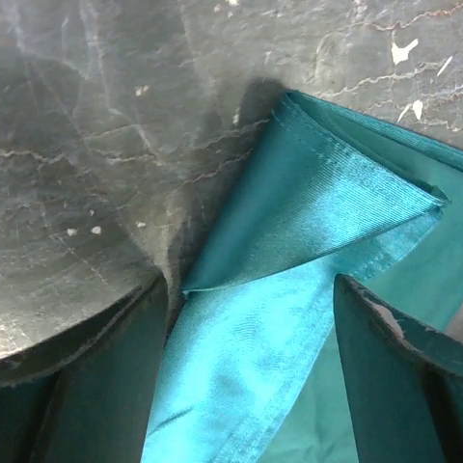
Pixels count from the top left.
Check whether the end effector's approach axis comes within 30 millimetres of the fabric at (339,203). (yes/no)
No
How much more forward travel do the fingers need to be level with the fabric at (339,203)?
Approximately 11 millimetres.
